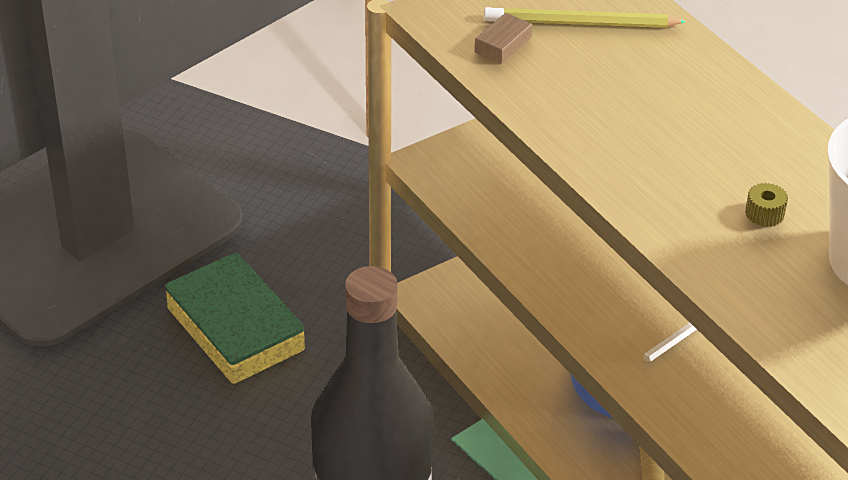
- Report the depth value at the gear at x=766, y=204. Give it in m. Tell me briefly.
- 1.17 m.
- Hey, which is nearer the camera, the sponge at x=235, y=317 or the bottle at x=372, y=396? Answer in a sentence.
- The bottle is in front.
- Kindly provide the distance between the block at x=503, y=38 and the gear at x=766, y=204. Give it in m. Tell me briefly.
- 0.23 m or so.
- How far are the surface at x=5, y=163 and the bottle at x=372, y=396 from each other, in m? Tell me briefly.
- 0.45 m
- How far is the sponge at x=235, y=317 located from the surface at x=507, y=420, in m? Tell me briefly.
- 0.23 m or so.
